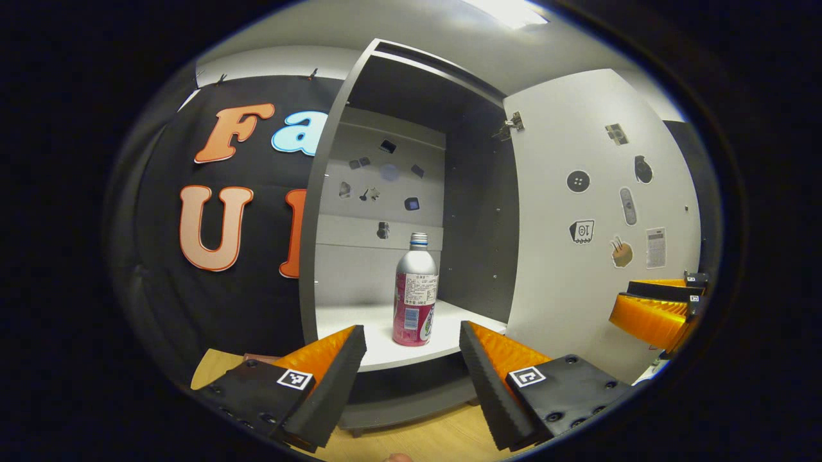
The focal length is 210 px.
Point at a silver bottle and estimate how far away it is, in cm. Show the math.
Position in the image: (415, 295)
Edge pixels: (395, 288), (437, 291)
Size in the image = √((437 − 395)² + (291 − 288)²) = 42 px
Physical size ≈ 6.1 cm
Depth = focal length × physical size / size in the image = 210 × 6.1 / 42 = 30.5 cm
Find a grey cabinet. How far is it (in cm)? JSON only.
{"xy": [334, 212], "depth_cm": 46.6}
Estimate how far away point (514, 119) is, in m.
0.357
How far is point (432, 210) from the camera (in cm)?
59.6
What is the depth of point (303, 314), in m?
0.170
